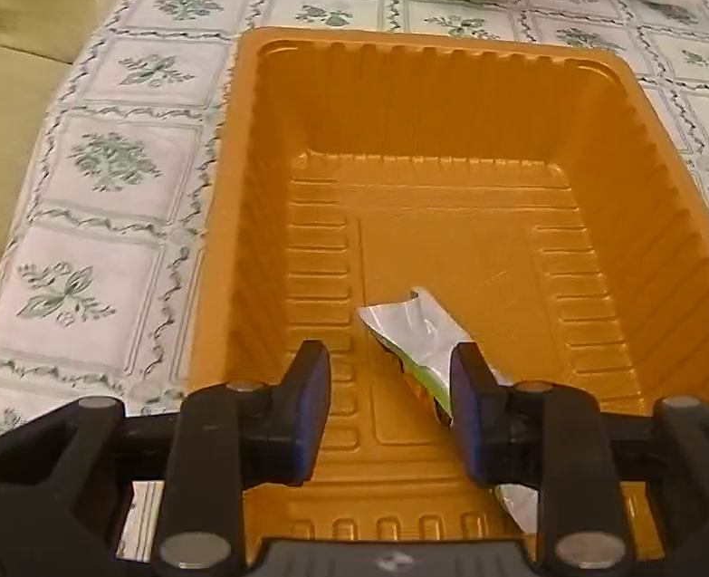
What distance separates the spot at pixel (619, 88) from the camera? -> Around 0.333 meters
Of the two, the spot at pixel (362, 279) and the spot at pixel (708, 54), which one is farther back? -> The spot at pixel (708, 54)
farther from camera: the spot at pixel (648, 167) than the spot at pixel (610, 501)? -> Yes
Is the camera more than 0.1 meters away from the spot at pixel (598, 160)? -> Yes
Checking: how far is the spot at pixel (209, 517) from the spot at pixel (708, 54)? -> Around 0.547 meters
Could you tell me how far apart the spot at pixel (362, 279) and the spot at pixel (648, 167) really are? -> Around 0.150 meters
